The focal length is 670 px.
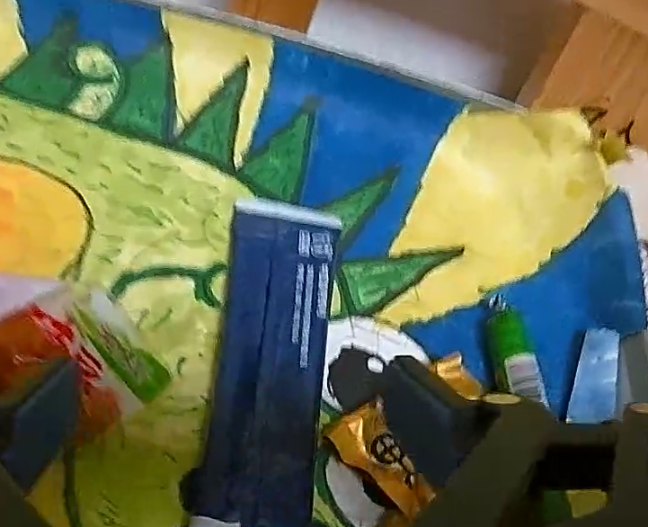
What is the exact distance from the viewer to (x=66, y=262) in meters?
0.240

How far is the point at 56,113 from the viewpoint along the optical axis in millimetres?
271

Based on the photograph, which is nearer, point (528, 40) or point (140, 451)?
point (140, 451)

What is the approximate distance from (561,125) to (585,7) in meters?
0.086

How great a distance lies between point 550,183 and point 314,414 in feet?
0.575

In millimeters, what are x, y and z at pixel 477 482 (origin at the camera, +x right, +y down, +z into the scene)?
(20, 28, 81)

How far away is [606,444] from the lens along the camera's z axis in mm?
90

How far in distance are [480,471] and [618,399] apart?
0.213 metres

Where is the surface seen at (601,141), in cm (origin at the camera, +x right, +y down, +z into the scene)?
(14.3, -5.9, 31.6)

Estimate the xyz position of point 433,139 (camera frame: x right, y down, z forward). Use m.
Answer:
(0.055, -0.060, 0.324)

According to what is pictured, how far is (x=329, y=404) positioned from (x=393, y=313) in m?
0.051

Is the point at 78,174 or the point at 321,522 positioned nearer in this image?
the point at 321,522

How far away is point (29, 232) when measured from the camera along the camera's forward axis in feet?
0.791

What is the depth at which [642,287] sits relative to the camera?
278mm

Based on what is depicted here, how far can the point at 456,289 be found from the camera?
0.293 m

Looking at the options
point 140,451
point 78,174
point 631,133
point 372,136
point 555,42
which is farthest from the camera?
point 631,133

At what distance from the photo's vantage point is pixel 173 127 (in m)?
0.287

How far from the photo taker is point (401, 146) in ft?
1.048

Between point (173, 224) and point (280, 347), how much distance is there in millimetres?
68

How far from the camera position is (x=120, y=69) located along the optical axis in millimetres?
285

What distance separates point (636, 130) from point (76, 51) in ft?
1.127

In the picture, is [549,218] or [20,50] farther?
[549,218]

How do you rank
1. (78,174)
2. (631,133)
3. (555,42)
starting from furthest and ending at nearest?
(631,133), (555,42), (78,174)
